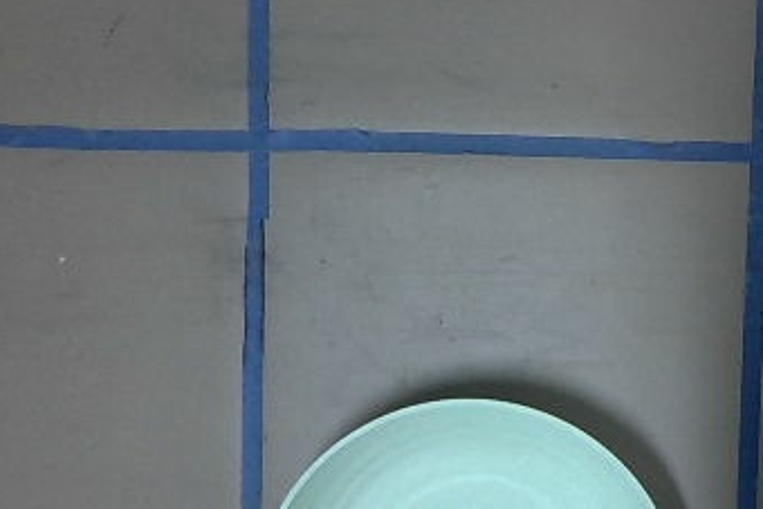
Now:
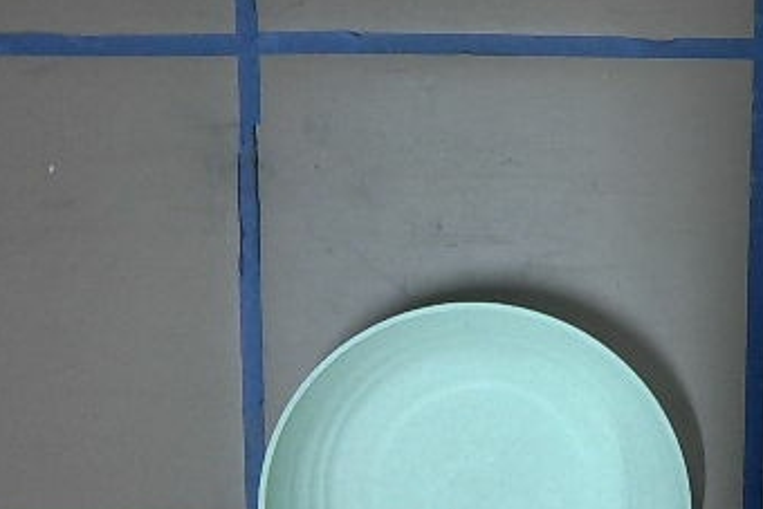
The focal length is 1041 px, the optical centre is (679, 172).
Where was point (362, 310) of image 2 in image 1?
[362, 403]
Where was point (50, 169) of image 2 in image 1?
[60, 258]
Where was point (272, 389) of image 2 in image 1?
[271, 479]
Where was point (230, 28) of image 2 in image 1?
[242, 124]
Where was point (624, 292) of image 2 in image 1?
[621, 388]
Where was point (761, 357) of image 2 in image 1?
[754, 454]
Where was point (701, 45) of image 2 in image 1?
[699, 149]
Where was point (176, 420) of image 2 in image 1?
[175, 508]
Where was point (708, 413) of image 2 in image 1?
out of view
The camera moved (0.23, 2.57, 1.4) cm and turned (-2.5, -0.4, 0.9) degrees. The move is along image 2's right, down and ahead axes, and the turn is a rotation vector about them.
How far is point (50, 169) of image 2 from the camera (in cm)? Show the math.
Same point in image 1: (60, 258)
Lens distortion: small
Corrected for the turn = (60, 258) rotated by (2.5, 0.4, -0.9) degrees = (73, 222)
Shift in y = 222 − 169 = 53 px
Pixels from centre = 222 − 172 = 50 px
Depth = (focal length × move down − pixels from centre × move ahead) ÷ shift = (1041 × 2.57 − 50 × 1.4) ÷ 53 = (2675.37 − 70) ÷ 53 = 2605.37 ÷ 53 = 49.2 cm
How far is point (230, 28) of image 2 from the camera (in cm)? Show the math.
Same point in image 1: (242, 124)
Lens distortion: small
Corrected for the turn = (242, 124) rotated by (2.5, 0.4, -0.9) degrees = (248, 85)
Shift in y = 85 − 28 = 57 px
Pixels from centre = 85 − 172 = -87 px
Depth = (focal length × move down − pixels from centre × move ahead) ÷ shift = (1041 × 2.57 − (-87) × 1.4) ÷ 57 = (2675.37 − (-121.8)) ÷ 57 = 2797.17 ÷ 57 = 49.1 cm
